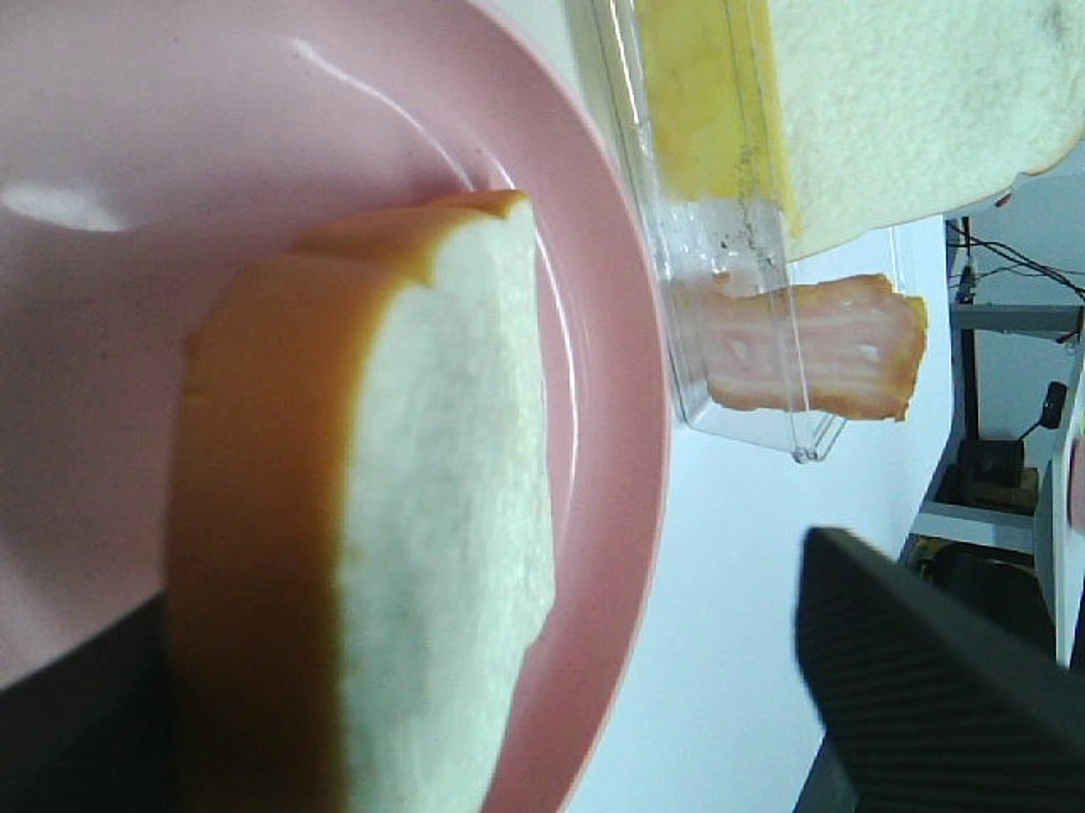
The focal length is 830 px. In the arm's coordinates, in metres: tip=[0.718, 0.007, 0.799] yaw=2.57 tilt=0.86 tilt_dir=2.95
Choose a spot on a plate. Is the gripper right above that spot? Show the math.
Plate: at (182, 134)
Where the gripper would land: (260, 501)
Gap right in the picture: about -0.018 m
Gap up in the picture: about 0.070 m
Picture right, in the arm's axes = (cos(yaw), sin(yaw)) = (cos(2.57), sin(2.57)) = (-0.841, 0.541)
Picture up, in the arm's axes = (-sin(yaw), cos(yaw)) = (-0.541, -0.841)
Move = gap right * picture right + gap up * picture up = -0.018 * (-0.841, 0.541) + 0.070 * (-0.541, -0.841) = (-0.023, -0.069) m
Goal = tip + move = (0.718, 0.007) + (-0.023, -0.069) = (0.695, -0.062) m
Distance to move = sqrt((-0.023)^2 + (-0.069)^2) = 0.073 m
Lined up (within 0.02 m)? 0.073 >= 0.02, so no
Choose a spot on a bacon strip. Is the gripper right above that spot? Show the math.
Bacon strip: at (860, 331)
Where the gripper would land: (260, 501)
Gap right in the picture: about 0.163 m
Gap up in the picture: about 0.036 m
Picture right, in the arm's axes = (cos(yaw), sin(yaw)) = (cos(2.57), sin(2.57)) = (-0.841, 0.541)
Picture up, in the arm's axes = (-sin(yaw), cos(yaw)) = (-0.541, -0.841)
Move = gap right * picture right + gap up * picture up = 0.163 * (-0.841, 0.541) + 0.036 * (-0.541, -0.841) = (-0.157, 0.058) m
Goal = tip + move = (0.718, 0.007) + (-0.157, 0.058) = (0.561, 0.065) m
Distance to move = sqrt((-0.157)^2 + 0.058^2) = 0.167 m
Lined up (within 0.02 m)? 0.167 >= 0.02, so no
